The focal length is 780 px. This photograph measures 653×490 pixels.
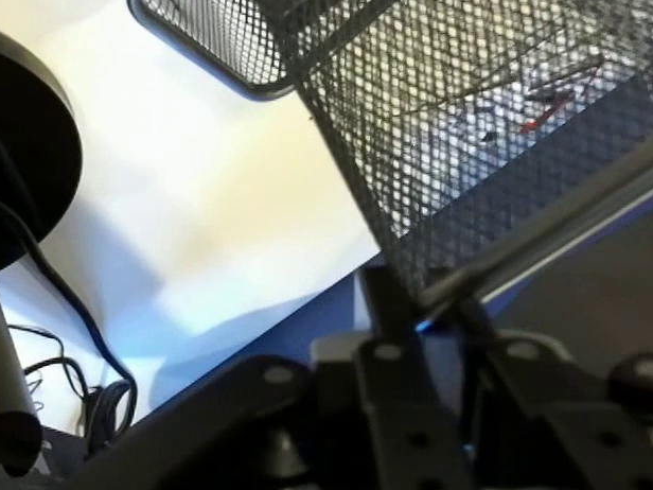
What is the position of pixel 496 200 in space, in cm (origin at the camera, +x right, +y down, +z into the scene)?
(3.2, -0.8, 14.7)

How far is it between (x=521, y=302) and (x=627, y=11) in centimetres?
49.1

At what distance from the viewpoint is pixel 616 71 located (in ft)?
0.477

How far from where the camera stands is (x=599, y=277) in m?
0.615

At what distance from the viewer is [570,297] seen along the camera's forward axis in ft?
2.006

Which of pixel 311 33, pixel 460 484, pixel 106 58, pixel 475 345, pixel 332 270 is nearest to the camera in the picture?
pixel 460 484

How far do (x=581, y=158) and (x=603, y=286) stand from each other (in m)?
0.496

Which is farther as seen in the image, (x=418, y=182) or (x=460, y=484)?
(x=418, y=182)

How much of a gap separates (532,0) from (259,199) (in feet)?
1.440

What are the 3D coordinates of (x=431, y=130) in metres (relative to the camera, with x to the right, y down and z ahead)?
(0.021, -0.023, 0.156)

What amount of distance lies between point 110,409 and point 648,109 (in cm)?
61.5

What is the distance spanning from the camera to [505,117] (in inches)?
5.94

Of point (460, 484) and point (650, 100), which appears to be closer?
point (460, 484)

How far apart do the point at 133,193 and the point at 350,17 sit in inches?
13.79

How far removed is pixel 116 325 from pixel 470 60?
1.695 feet

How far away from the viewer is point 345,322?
30.39 inches

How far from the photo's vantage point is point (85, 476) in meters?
0.095

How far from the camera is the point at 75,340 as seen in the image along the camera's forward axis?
601 millimetres

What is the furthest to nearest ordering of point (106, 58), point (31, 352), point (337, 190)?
1. point (337, 190)
2. point (31, 352)
3. point (106, 58)

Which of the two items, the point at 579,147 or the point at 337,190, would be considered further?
the point at 337,190

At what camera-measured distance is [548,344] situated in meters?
0.132

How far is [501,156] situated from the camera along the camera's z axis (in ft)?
0.490

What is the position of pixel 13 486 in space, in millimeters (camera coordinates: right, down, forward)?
(-121, 93, 294)
